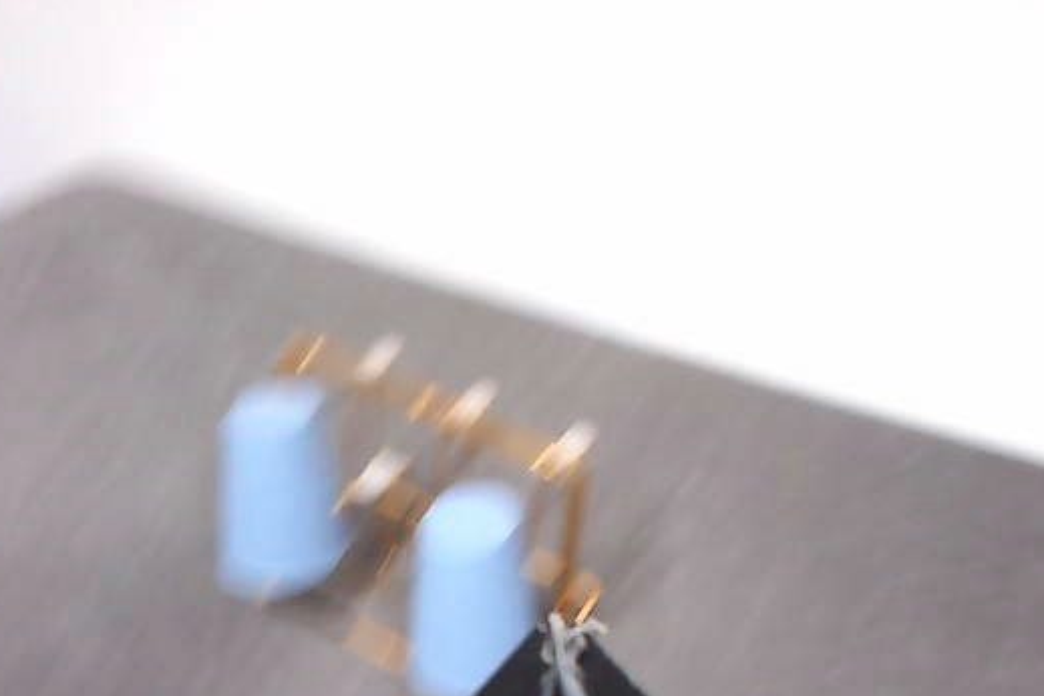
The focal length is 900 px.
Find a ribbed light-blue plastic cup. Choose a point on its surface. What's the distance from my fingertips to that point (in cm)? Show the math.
Where the fingertips would meet: pixel (566, 648), depth ≈ 13.4 cm
Ribbed light-blue plastic cup: pixel (473, 608), depth ≈ 52.6 cm
Ahead = object depth - fingertip depth = 52.6 - 13.4 = 39.2 cm
Right of the fingertips ≈ -5.4 cm
Down from the fingertips ≈ 5.3 cm
Straight-line distance = sqrt(ahead^2 + right^2 + down^2) = sqrt(39.2^2 + (-5.4)^2 + 5.3^2) = 39.9 cm
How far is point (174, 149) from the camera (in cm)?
104.8
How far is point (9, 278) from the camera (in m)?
0.906
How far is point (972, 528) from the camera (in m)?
0.771
